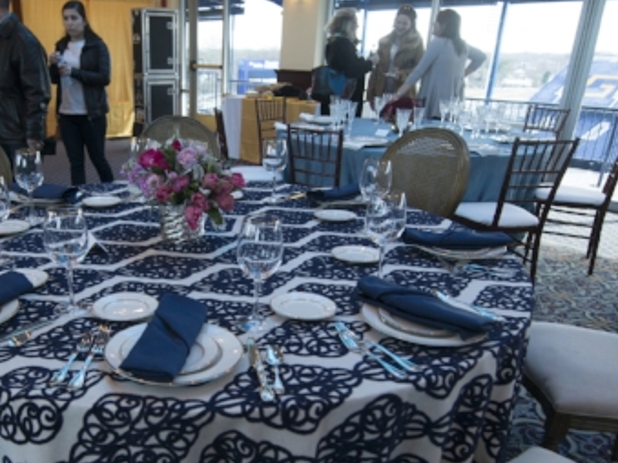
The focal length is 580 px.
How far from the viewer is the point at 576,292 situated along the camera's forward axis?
388cm

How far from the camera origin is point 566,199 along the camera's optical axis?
4186 mm

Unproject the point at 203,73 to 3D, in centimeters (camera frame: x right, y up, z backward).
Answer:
(-189, 262, -1010)

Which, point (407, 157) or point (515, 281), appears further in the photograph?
point (407, 157)

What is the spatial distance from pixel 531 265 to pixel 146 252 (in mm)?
2880

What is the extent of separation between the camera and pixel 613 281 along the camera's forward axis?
13.7 feet

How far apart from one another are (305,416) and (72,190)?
1557mm

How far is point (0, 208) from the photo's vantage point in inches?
60.6

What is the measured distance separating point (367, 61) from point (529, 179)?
8.75 feet

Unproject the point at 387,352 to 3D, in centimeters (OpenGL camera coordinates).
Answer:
(14, -24, -112)

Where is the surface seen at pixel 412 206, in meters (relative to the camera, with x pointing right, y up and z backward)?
(0.41, 0.08, -2.66)

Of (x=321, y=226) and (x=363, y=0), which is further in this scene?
(x=363, y=0)

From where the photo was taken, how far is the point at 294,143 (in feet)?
13.6

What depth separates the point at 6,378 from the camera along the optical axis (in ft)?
2.92

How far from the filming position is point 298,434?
0.93m

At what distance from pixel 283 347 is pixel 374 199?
76 cm

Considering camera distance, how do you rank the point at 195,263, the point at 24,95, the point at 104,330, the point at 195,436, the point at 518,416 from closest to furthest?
the point at 195,436, the point at 104,330, the point at 195,263, the point at 518,416, the point at 24,95

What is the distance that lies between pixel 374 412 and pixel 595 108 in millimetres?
6310

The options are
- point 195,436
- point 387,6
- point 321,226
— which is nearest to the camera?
point 195,436

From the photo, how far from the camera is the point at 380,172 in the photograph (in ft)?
6.21

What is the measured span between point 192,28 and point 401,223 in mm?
9326

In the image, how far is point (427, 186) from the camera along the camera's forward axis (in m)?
2.58

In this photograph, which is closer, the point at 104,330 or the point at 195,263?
the point at 104,330
